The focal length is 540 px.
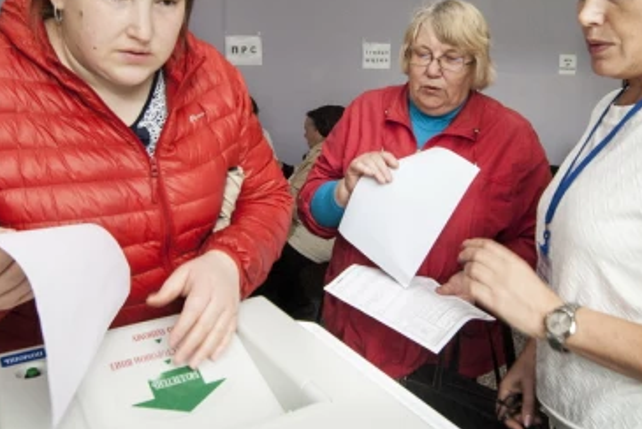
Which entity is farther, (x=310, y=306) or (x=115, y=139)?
(x=310, y=306)

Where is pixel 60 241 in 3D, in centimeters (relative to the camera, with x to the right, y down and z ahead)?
(-22, 2, 46)

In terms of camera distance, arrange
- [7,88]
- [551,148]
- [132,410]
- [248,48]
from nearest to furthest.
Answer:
[132,410] → [7,88] → [248,48] → [551,148]

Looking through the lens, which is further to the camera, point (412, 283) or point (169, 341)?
point (412, 283)

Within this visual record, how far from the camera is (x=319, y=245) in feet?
8.34

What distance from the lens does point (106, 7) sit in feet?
2.12

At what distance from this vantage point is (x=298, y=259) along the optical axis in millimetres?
2692

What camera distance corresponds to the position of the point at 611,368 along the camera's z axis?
2.20 ft

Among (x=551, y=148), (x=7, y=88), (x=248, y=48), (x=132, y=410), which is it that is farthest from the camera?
(x=551, y=148)

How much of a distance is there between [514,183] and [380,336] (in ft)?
1.56

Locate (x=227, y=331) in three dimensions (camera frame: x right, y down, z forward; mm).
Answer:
(-110, 136, 653)

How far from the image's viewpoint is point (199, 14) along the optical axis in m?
3.27

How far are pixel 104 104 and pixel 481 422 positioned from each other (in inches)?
33.8

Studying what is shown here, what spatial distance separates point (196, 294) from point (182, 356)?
72mm

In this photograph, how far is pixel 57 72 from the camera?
0.68 meters

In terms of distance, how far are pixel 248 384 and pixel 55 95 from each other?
0.44m

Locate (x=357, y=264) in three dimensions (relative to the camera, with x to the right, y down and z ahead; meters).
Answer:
(0.08, 0.11, 1.23)

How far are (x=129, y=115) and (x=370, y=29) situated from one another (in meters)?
3.44

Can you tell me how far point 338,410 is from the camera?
1.74 feet

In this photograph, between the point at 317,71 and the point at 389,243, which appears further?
the point at 317,71

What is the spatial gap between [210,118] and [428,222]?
44 cm

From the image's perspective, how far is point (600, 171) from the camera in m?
0.70

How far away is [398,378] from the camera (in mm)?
1312
